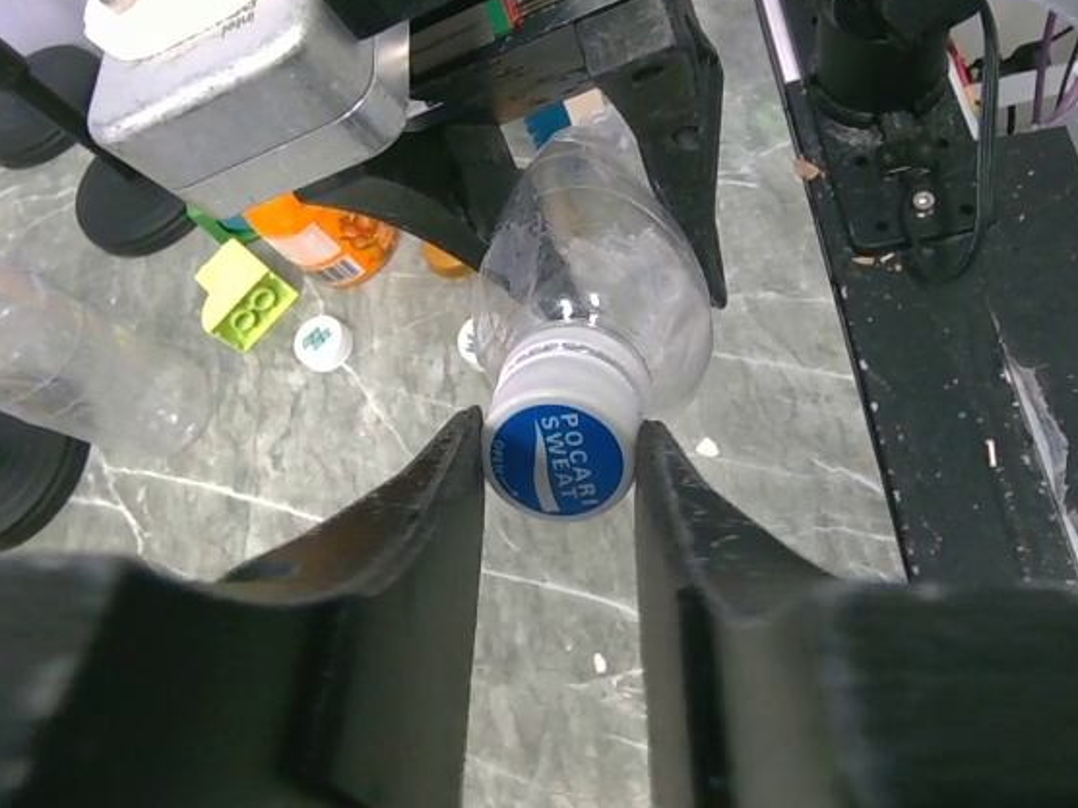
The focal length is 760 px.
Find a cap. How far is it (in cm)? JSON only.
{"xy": [572, 390], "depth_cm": 13.4}
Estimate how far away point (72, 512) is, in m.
0.425
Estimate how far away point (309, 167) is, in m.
0.118
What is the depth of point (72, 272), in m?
0.503
